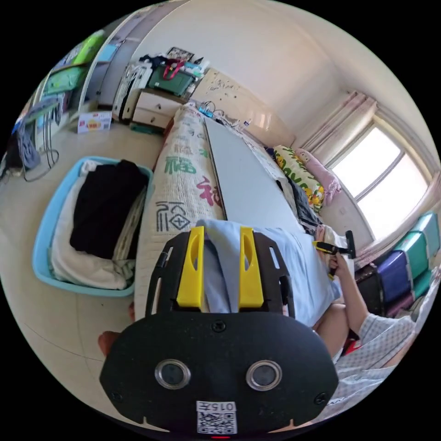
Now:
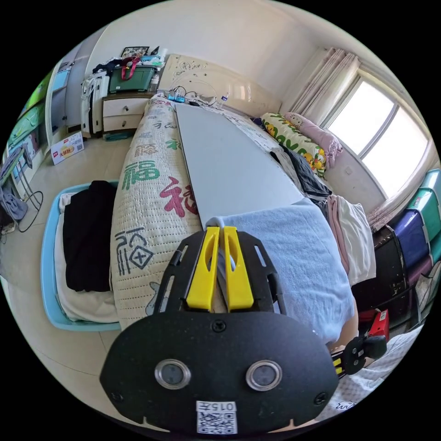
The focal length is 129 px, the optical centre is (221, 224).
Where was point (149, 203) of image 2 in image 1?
[188, 188]
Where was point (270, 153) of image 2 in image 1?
[276, 181]
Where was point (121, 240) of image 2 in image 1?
[163, 207]
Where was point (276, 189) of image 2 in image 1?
[277, 208]
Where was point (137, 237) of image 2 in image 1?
[178, 208]
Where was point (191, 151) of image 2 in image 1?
[219, 163]
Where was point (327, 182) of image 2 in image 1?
[321, 217]
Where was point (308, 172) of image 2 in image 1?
[304, 203]
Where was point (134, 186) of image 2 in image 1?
[176, 173]
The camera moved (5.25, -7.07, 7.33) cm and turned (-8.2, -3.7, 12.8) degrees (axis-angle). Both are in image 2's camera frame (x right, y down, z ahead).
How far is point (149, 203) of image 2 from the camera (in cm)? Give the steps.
Match in image 1: (188, 188)
Lens distortion: too large to triangulate
Depth ≈ 21.6 cm
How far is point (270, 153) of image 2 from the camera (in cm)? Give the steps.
Match in image 1: (276, 181)
Lens distortion: too large to triangulate
Depth ≈ 70.3 cm
